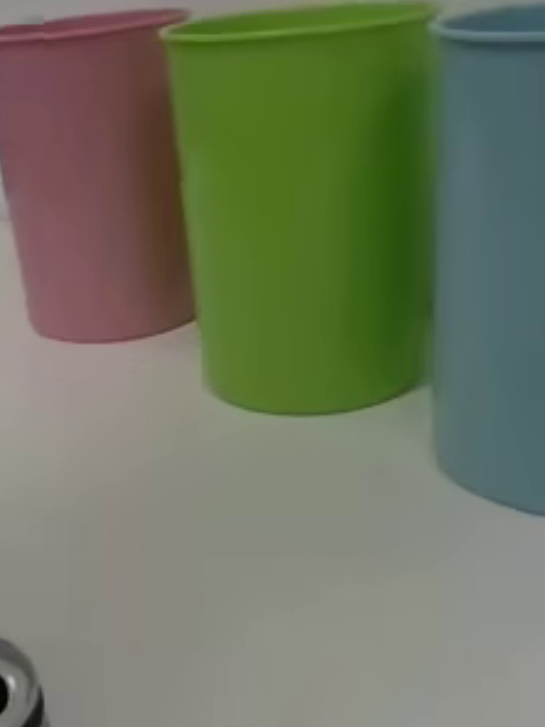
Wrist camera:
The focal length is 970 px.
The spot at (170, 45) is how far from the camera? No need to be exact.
58 cm.

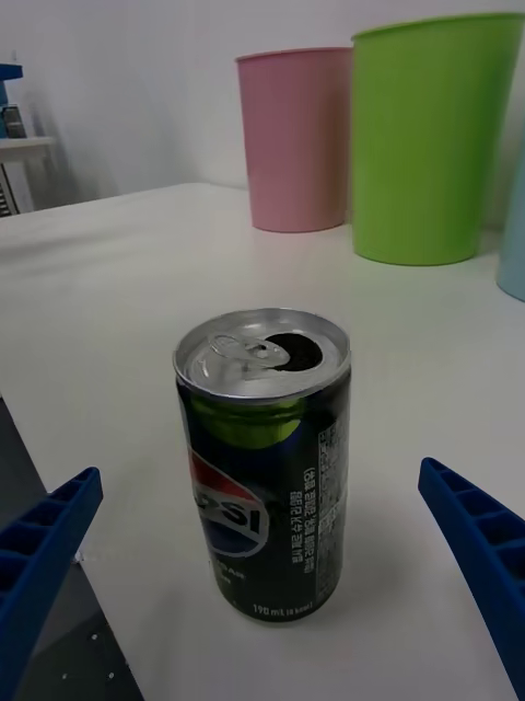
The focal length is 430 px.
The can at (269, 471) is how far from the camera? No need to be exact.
12 cm.

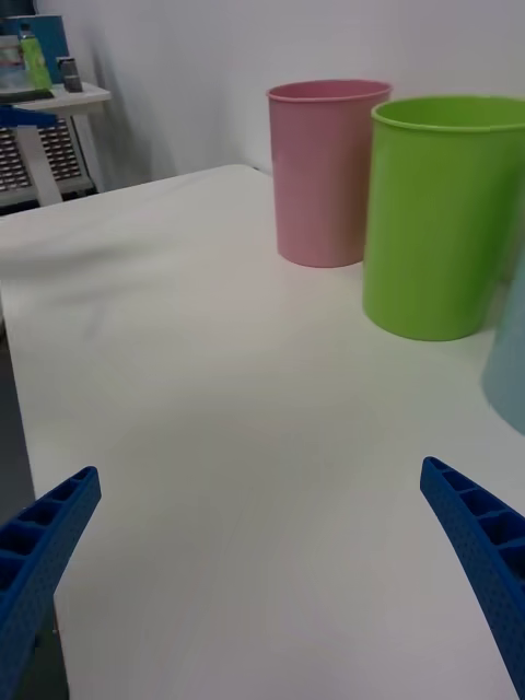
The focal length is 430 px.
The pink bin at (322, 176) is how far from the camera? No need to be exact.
56 cm.

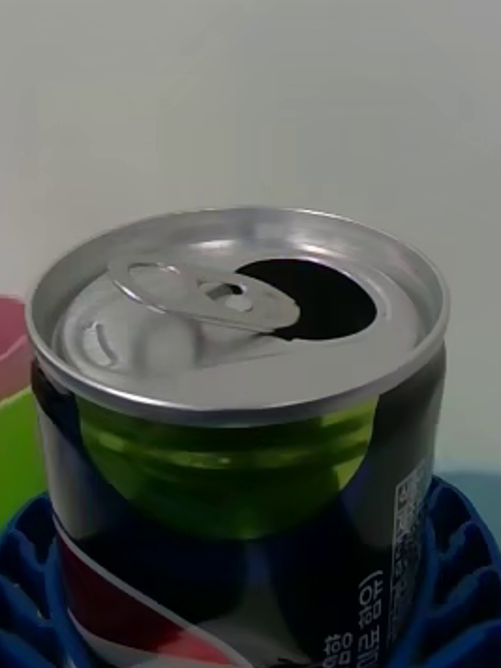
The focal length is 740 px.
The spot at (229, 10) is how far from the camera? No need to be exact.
37 cm.

